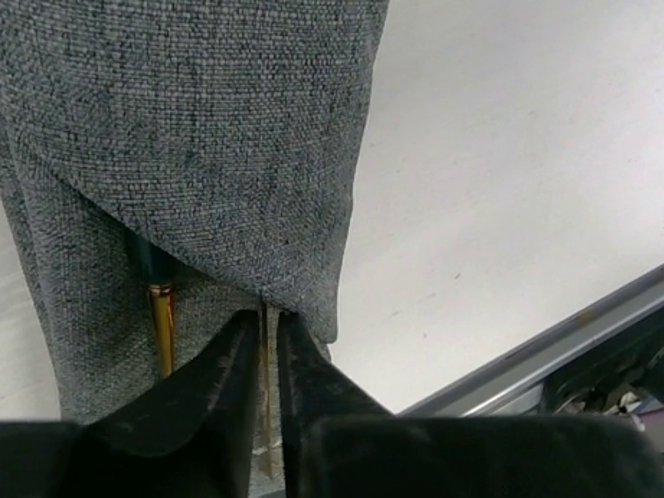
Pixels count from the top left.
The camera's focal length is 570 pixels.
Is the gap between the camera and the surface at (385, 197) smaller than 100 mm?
no
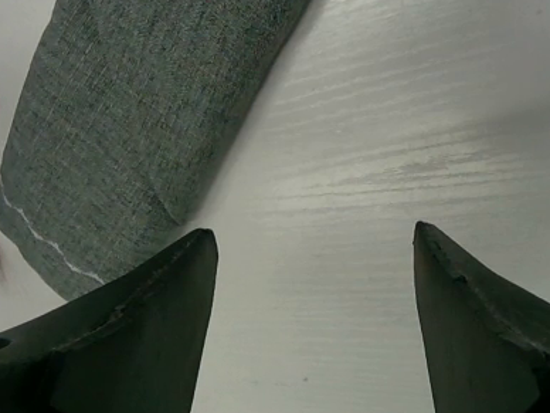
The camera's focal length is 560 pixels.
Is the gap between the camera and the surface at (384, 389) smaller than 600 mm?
yes
